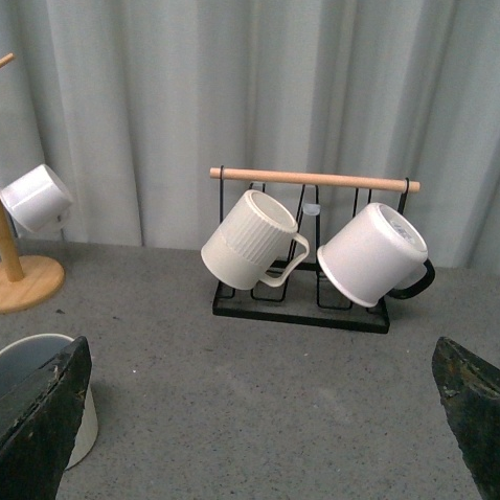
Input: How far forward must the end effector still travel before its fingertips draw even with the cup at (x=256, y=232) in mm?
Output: 339mm
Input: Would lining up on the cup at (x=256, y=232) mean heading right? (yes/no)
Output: yes
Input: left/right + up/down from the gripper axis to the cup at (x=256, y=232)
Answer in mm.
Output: 33mm right / 143mm down
